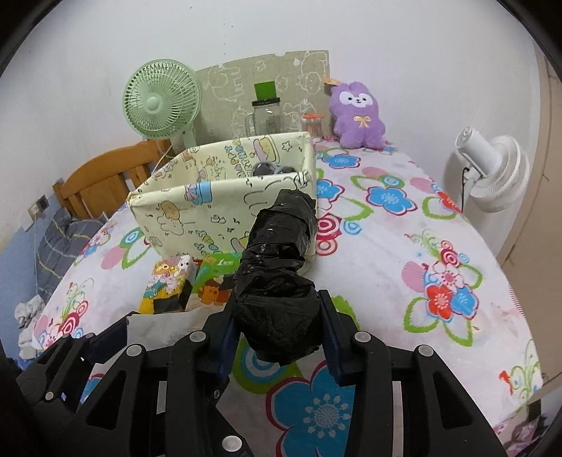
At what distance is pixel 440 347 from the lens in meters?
0.13

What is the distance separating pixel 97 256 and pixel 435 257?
0.52 m

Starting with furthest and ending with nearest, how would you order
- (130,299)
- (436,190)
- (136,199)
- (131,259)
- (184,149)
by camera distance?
(184,149) → (436,190) → (131,259) → (130,299) → (136,199)

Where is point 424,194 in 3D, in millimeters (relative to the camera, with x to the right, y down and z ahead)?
(243, -77, 298)

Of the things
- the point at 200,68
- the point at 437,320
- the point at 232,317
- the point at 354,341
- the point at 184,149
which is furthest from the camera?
the point at 184,149

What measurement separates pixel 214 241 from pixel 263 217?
10.9cm

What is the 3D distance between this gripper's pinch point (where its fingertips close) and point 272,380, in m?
0.07

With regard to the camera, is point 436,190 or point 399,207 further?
point 436,190

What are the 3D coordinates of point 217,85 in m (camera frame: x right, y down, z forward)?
(-0.193, -0.482, 0.527)

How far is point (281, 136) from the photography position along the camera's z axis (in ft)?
0.91

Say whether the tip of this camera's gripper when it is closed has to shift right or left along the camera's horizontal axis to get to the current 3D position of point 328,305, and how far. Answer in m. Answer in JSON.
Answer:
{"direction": "right", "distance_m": 0.023}

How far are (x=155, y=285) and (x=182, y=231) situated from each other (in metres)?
0.06

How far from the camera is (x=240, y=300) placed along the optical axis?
0.316ft

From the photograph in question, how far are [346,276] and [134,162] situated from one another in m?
0.85

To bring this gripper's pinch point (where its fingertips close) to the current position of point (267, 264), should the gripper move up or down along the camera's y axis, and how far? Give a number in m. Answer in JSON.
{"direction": "up", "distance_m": 0.024}

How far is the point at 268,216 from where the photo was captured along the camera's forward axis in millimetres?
124

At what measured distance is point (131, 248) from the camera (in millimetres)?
295

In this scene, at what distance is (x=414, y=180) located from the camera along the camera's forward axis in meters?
0.34

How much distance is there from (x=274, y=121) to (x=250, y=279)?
1.609 ft

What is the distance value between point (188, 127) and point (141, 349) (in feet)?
1.96

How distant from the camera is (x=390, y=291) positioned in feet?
0.59

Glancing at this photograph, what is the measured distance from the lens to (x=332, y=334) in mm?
81

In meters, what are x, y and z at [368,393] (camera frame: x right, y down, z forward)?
(0.026, 0.044, 0.048)

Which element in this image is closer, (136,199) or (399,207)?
(136,199)

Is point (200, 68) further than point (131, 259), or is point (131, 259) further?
point (200, 68)

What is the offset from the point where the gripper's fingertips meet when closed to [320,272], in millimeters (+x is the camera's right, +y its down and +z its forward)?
(39, -5, 83)

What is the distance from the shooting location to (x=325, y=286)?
19.7 cm
